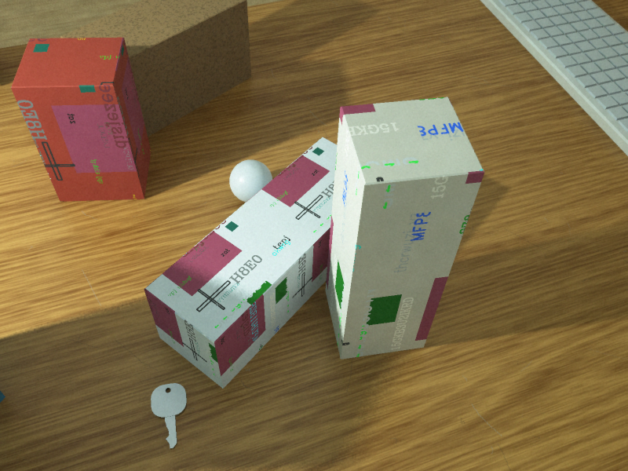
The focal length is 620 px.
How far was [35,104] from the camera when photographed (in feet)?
1.60

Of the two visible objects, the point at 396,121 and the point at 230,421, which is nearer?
the point at 396,121

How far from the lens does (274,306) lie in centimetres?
46.3

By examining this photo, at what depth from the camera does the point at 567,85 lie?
27.46 inches

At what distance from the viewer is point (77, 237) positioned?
1.809 ft

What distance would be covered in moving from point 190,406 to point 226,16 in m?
0.38

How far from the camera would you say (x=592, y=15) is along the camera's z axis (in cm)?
77.6

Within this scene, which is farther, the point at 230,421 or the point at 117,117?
the point at 117,117

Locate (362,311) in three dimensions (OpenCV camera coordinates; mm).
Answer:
(34, 53, 431)

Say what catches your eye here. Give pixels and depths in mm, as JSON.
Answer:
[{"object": "key", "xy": [169, 407], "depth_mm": 451}, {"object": "box", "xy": [179, 52], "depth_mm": 601}]

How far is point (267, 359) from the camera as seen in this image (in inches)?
18.96

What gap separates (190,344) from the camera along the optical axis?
1.467 ft

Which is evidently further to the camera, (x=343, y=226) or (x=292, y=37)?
(x=292, y=37)

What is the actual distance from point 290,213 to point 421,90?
0.967 ft

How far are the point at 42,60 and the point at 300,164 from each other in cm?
22.2

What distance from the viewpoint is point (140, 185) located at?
0.57 m

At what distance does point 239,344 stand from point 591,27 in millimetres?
603

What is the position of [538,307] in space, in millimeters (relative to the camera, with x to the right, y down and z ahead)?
(189, 60, 520)
